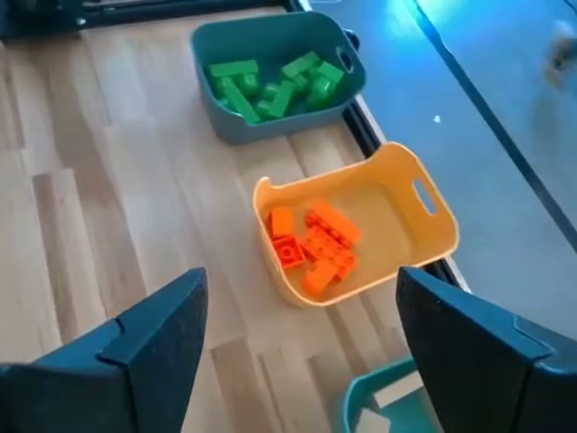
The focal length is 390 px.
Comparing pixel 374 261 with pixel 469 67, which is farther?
pixel 469 67

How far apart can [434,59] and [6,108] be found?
2.059m

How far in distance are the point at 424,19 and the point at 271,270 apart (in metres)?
2.233

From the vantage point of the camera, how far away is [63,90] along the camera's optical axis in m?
0.483

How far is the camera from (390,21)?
2.096 m

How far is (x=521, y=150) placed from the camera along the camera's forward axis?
1.914 meters

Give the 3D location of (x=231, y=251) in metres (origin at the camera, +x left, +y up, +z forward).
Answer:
(0.066, -0.041, 0.445)

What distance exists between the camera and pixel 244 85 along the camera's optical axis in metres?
0.512

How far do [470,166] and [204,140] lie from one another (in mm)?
1600

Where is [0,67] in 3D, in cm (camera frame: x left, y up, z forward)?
(37.0, 19.1, 47.6)

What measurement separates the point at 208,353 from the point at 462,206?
60.62 inches

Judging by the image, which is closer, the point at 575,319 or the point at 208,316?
the point at 208,316

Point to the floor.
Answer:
(405, 18)

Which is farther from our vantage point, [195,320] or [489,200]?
[489,200]

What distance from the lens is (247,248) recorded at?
1.482ft

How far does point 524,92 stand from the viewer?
2101mm

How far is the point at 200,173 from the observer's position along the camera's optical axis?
18.82 inches

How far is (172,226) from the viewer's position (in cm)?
44.1
